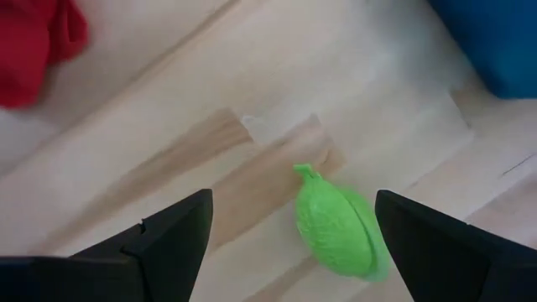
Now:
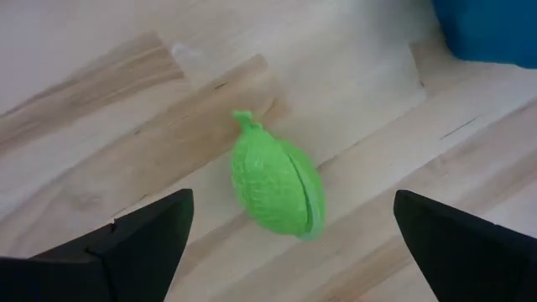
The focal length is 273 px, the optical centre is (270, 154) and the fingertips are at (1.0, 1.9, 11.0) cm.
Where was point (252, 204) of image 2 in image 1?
[318, 246]
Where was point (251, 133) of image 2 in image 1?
[312, 183]
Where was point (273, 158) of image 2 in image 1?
[334, 203]
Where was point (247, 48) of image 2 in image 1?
[303, 110]
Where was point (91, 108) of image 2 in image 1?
[179, 171]
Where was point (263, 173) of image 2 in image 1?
[326, 217]
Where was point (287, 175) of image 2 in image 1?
[348, 217]
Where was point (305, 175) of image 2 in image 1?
[365, 216]
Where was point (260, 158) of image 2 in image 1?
[322, 203]
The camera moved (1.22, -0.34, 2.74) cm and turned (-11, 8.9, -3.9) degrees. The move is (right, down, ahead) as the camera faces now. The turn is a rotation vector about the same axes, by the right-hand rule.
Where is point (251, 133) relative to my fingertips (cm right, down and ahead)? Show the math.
Match in image 1: (312, 183)
Lens distortion: small
Corrected for the turn = (312, 183) rotated by (11, -8.9, 3.9) degrees = (269, 132)
Parallax in x = 269 − 251 = 18 px
Pixels from centre = 269 − 270 = -1 px
Depth = (focal length × move right − pixels from centre × move ahead) / parallax = (273 × 1.22 − (-1) × 2.74) / 18 = (333.06 − (-2.74)) / 18 = 335.8 / 18 = 18.7 cm
Right of the camera = (x − centre x) × depth / focal length = (251 − 270) × 18.7 / 273 = -1.3 cm
Down from the camera = (y − centre y) × depth / focal length = (133 − 154) × 18.7 / 273 = -1.4 cm
Offset = (right, down, depth) − fingertips = (-1.3, -1.4, 18.7) − (1.0, 1.9, 11.0) = (-2.3, -3.3, 7.7) cm
Is that point where the fingertips would close? no
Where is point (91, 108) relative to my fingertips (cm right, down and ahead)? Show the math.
Match in image 1: (179, 171)
Lens distortion: small
Corrected for the turn = (179, 171) rotated by (11, -8.9, 3.9) degrees = (129, 109)
Parallax in x = 129 − 91 = 38 px
Pixels from centre = 129 − 270 = -141 px
Depth = (focal length × move right − pixels from centre × move ahead) / parallax = (273 × 1.22 − (-141) × 2.74) / 38 = (333.06 − (-386.34)) / 38 = 719.4 / 38 = 18.9 cm
Right of the camera ≈ -12.6 cm
Down from the camera ≈ -3.2 cm
Offset = (right, down, depth) − fingertips = (-12.6, -3.2, 18.9) − (1.0, 1.9, 11.0) = (-13.6, -5.1, 7.9) cm
Is that point where the fingertips would close? no
